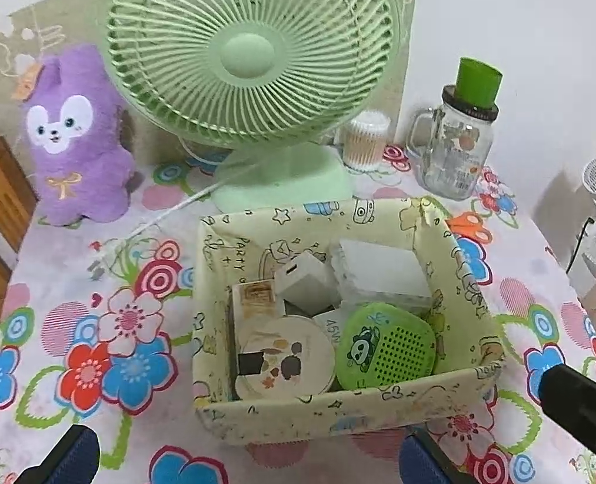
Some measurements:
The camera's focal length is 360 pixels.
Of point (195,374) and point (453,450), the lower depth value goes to point (195,374).
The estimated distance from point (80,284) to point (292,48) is 315 mm.
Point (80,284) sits 341 mm from the camera.
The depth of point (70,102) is 326 mm.
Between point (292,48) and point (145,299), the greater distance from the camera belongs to point (145,299).
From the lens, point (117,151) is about 383 mm away.
